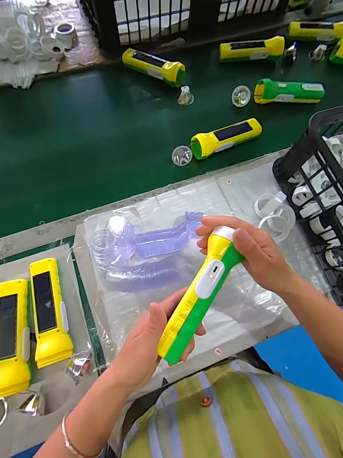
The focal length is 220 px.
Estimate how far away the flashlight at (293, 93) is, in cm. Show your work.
Edges: (253, 91), (324, 91)
Real size ≈ 17.3 cm
Size in pixels = 324 - 253 = 71 px
Depth = focal length * real size / size in pixels = 220 * 17.3 / 71 = 53.6 cm
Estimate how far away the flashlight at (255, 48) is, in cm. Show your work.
Edges: (218, 55), (284, 46)
Real size ≈ 17.6 cm
Size in pixels = sqrt((284 - 218)^2 + (55 - 46)^2) = 67 px
Depth = focal length * real size / size in pixels = 220 * 17.6 / 67 = 57.8 cm
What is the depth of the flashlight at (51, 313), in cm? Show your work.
Edges: (47, 258), (54, 364)
Real size ≈ 17.5 cm
Size in pixels = sqrt((54 - 47)^2 + (364 - 258)^2) = 106 px
Depth = focal length * real size / size in pixels = 220 * 17.5 / 106 = 36.3 cm
